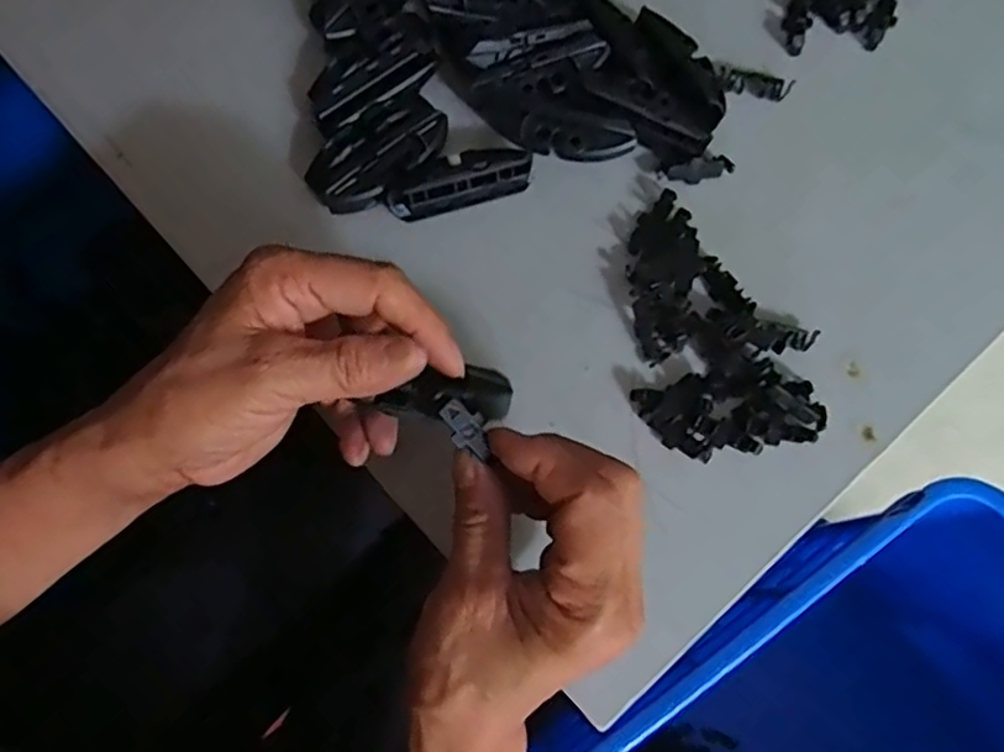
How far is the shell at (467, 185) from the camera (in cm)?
35.5
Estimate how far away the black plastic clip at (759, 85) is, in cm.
36.2
